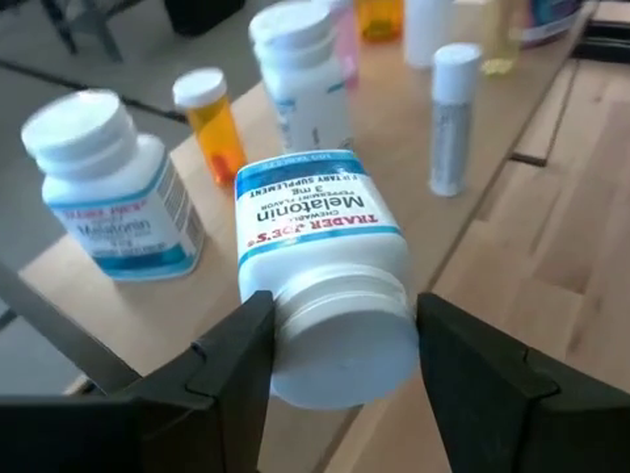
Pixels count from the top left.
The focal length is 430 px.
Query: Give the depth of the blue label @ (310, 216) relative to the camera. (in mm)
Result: Depth: 117 millimetres.
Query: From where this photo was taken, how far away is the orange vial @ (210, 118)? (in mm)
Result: I'd say 222 millimetres.
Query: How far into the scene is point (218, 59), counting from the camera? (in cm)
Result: I'd say 260.7 centimetres.
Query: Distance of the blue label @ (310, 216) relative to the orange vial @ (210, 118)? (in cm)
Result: I'd say 13.0 centimetres.
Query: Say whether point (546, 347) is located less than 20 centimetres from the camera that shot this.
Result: no
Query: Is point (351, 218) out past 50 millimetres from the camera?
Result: yes
